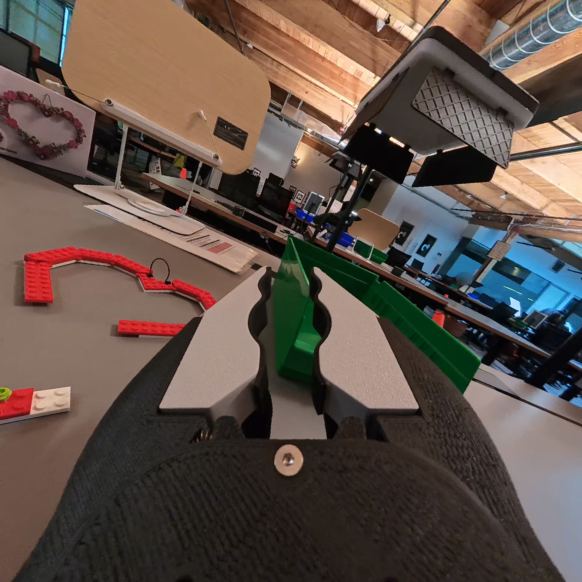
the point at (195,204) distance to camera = 1773 millimetres
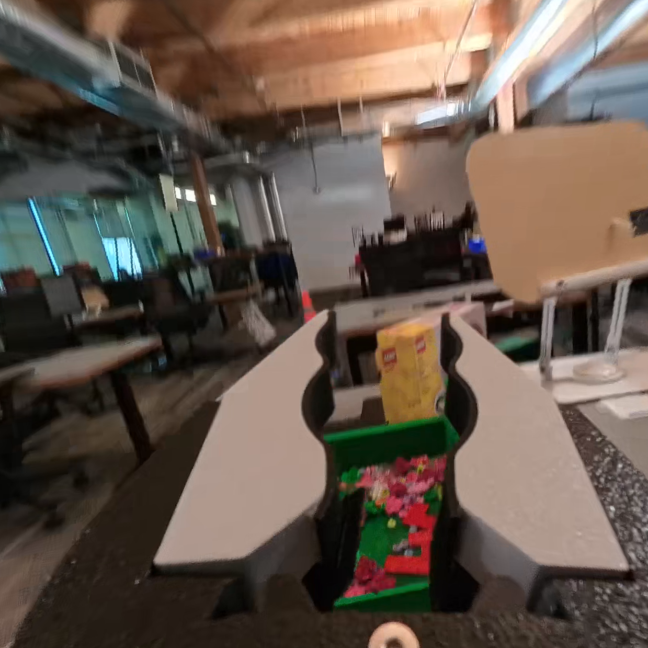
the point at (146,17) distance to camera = 4504 millimetres
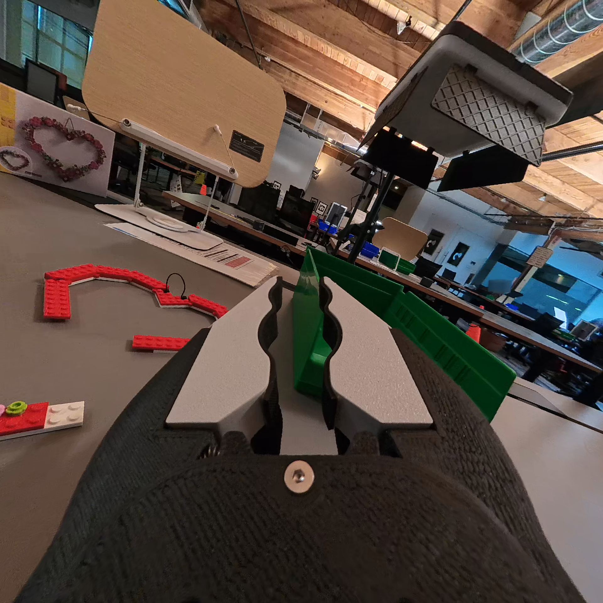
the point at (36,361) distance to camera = 174 millimetres
